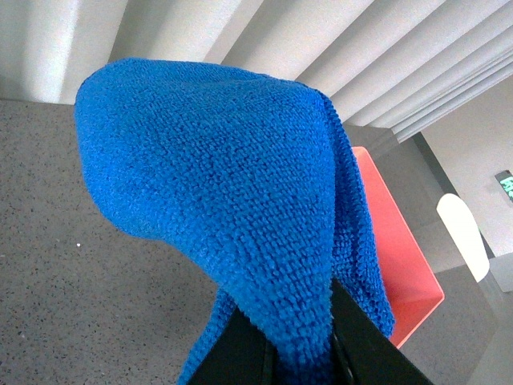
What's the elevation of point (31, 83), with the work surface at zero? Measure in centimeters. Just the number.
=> 1.8
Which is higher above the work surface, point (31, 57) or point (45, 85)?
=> point (31, 57)
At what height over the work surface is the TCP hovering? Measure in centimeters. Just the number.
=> 31.8
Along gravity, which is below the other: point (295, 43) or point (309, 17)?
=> point (295, 43)
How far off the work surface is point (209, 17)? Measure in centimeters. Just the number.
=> 20.2
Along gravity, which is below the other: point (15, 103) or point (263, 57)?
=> point (15, 103)
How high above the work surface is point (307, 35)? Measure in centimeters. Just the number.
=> 22.6
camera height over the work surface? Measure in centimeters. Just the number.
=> 39.2
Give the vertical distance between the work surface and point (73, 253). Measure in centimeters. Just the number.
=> 0.0
